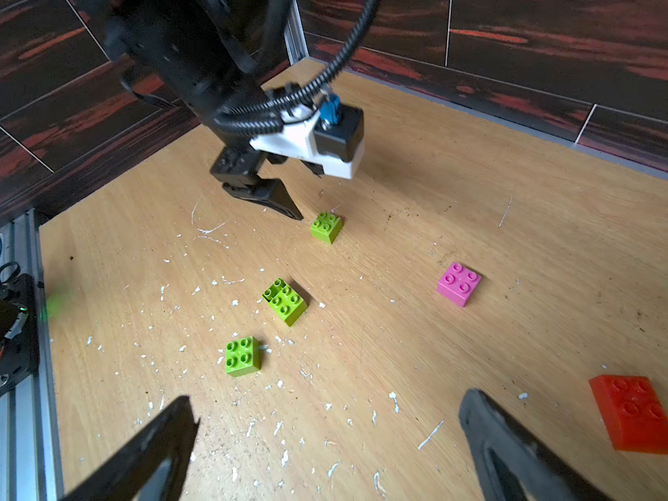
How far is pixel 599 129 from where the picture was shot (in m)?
0.391

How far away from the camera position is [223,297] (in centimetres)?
36.9

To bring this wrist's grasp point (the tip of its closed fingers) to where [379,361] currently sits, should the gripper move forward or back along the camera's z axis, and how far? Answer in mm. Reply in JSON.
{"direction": "forward", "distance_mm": 195}

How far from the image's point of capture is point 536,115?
437mm

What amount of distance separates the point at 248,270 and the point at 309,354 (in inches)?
5.69

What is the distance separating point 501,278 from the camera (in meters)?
0.317

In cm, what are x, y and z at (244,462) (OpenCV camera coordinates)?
(-8.5, 18.6, 26.2)

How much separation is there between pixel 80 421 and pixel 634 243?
64.1 cm

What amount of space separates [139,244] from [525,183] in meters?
0.590

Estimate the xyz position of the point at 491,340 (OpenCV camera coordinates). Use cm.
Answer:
(15.4, 8.2, 28.5)

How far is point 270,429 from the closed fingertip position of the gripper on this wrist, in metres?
0.219

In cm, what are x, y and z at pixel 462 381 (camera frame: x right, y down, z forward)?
(11.9, 11.4, 26.9)

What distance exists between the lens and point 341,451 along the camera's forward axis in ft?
0.834

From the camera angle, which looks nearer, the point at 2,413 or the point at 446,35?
the point at 2,413

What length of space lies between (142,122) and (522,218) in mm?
775

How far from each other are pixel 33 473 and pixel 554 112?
30.38 inches

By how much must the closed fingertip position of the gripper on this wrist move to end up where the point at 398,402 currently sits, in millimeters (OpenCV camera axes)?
(64, 83, 173)

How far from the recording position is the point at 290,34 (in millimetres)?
713

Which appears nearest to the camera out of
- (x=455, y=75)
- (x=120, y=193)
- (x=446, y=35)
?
(x=446, y=35)

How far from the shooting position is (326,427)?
10.52 inches

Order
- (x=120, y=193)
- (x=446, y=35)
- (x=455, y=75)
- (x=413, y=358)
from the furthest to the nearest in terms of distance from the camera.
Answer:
1. (x=120, y=193)
2. (x=455, y=75)
3. (x=446, y=35)
4. (x=413, y=358)

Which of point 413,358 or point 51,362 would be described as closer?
point 413,358

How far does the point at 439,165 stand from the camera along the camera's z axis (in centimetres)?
42.9

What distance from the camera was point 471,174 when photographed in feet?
1.340

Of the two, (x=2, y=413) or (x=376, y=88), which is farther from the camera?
(x=376, y=88)

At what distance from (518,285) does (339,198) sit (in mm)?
247

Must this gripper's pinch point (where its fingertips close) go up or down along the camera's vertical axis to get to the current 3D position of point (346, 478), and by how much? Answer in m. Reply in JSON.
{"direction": "down", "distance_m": 0.133}
